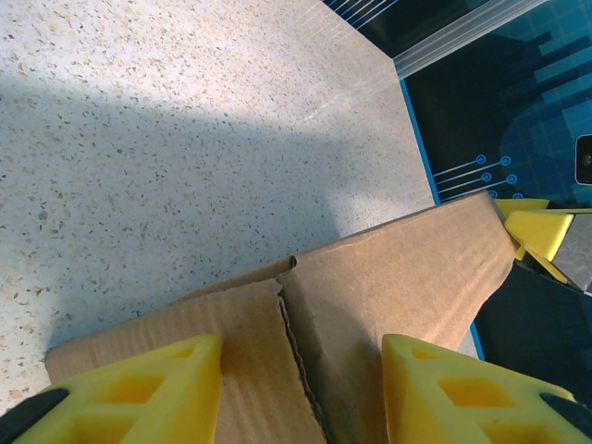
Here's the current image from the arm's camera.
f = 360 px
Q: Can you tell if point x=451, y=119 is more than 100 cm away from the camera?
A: No.
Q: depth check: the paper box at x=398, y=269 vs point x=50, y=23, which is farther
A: point x=50, y=23
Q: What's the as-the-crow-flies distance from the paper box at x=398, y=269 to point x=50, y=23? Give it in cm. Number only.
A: 24.8
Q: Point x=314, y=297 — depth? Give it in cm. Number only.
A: 9.3
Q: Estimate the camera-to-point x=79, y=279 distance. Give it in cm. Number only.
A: 19.1
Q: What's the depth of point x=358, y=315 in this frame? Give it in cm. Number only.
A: 10.3
